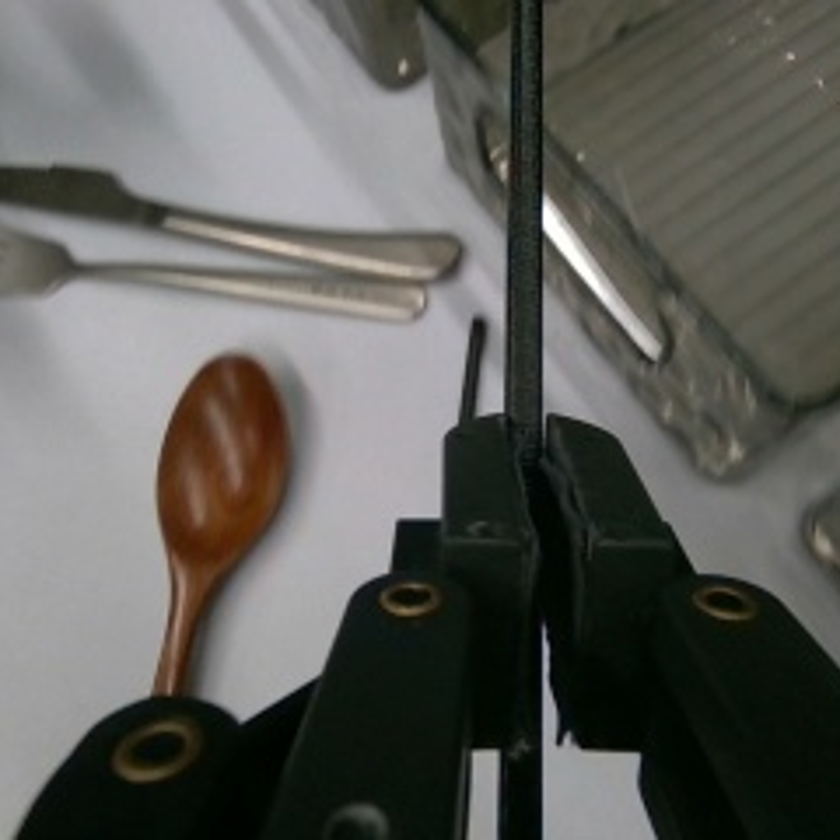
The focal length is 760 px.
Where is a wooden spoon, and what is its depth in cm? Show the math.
Location: (222, 453)
Opposite edges: (161, 524), (263, 526)
Apparent span = √((263 - 161)² + (526 - 524)²) = 102 px
Physical span ≈ 3.2 cm
Distance from the camera = focal length × physical span / apparent span = 760 × 3.2 / 102 = 23.8 cm
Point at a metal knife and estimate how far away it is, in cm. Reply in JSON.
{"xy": [414, 257], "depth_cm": 25.4}
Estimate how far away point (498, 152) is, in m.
0.215
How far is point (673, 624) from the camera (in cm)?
6.6
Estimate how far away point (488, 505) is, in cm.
8.1
